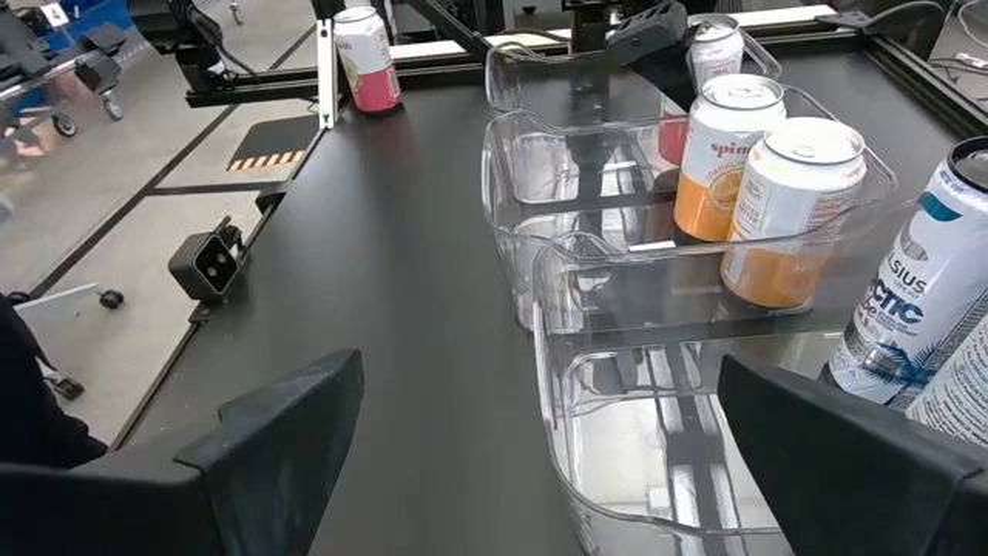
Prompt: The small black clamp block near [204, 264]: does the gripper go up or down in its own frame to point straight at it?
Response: For pointing at the small black clamp block near [204, 264], the required vertical shift in the tool frame is down.

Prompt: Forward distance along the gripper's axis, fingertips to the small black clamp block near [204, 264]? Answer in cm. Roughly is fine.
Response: Around 32cm to go.

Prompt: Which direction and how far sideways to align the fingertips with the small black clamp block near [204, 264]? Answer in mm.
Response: Roughly 266mm to the left for the small black clamp block near [204, 264].

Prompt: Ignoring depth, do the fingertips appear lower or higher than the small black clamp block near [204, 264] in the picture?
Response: The fingertips are lower in the picture.

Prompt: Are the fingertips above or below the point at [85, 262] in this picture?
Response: In the picture, the fingertips are below the point at [85, 262].

